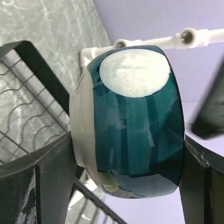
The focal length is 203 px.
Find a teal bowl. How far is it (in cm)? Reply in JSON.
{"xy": [134, 93], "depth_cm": 10.9}
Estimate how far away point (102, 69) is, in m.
0.119
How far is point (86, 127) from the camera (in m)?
0.116
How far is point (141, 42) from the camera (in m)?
0.484
